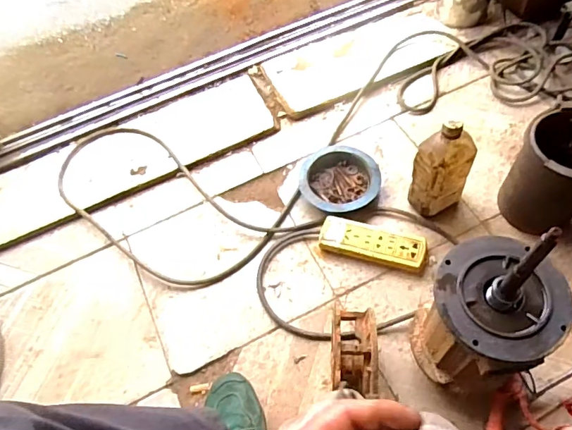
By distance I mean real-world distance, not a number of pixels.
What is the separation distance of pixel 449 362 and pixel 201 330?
1.334 feet

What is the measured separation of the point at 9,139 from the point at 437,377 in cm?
99.6

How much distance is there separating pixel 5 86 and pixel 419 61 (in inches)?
37.55

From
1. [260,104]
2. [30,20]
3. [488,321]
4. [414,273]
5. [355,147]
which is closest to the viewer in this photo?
[488,321]

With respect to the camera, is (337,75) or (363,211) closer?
(363,211)

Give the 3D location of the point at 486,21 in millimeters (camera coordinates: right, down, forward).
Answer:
(508, -490, 1140)

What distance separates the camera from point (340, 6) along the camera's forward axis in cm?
115.1

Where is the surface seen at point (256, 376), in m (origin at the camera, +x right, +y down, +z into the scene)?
(-0.048, 0.262, 0.738)

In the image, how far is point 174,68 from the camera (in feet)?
3.689

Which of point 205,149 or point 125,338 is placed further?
point 205,149

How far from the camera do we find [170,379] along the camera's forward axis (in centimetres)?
75.6

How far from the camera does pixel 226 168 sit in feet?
3.151

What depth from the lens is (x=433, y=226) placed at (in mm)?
831

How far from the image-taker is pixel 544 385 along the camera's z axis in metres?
0.665

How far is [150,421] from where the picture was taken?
1.538 feet

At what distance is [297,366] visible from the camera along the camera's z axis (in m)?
0.736

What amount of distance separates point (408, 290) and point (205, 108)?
23.94 inches

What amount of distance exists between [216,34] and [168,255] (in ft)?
1.977

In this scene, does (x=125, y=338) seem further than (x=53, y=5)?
No

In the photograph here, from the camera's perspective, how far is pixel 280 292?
2.626 ft

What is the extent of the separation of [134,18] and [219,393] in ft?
3.077

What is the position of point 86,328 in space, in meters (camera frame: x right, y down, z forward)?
(-0.351, 0.199, 0.810)

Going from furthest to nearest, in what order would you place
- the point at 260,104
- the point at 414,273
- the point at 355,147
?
the point at 260,104
the point at 355,147
the point at 414,273
